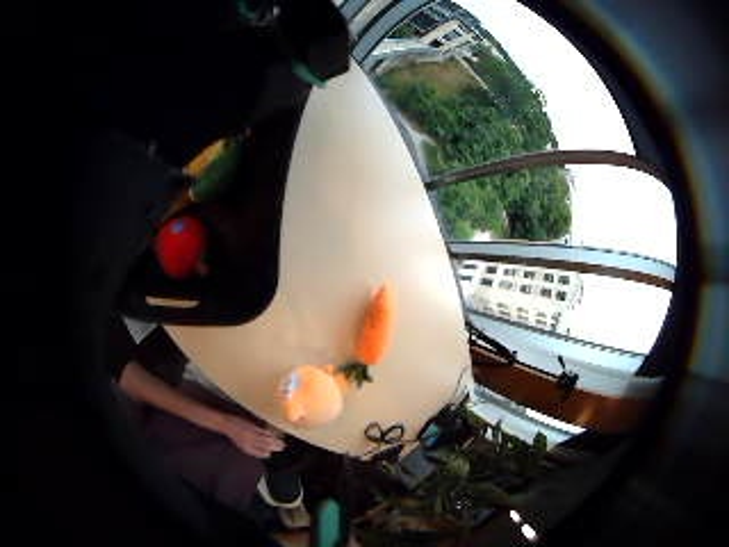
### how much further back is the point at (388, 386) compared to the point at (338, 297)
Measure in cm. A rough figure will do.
10

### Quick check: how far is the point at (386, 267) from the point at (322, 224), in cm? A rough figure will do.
16

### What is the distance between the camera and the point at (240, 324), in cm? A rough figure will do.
23

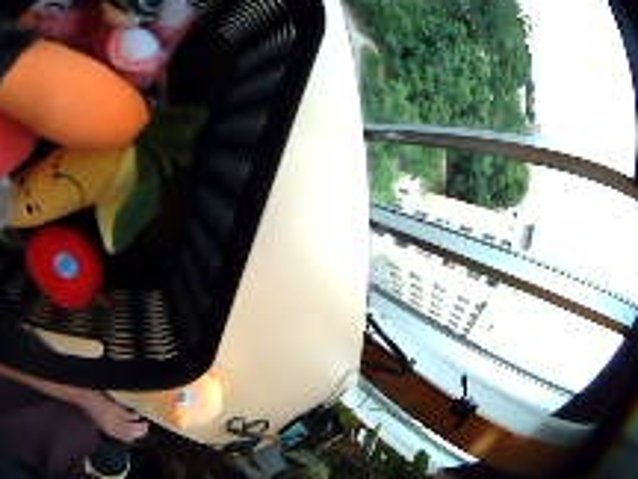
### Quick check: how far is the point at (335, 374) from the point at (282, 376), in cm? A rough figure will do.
29

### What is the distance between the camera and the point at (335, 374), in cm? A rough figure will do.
78

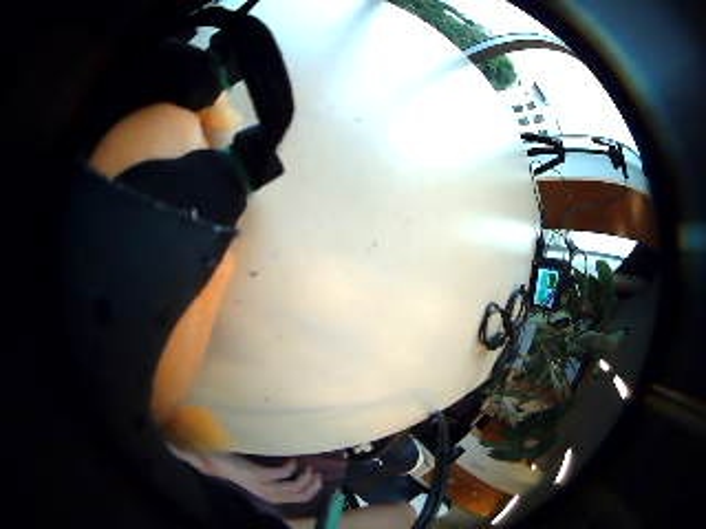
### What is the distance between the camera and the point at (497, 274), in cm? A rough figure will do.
16

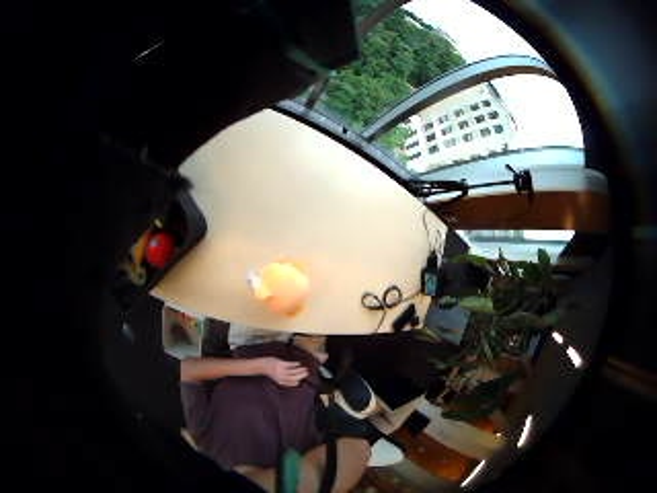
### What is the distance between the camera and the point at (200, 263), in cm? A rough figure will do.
30

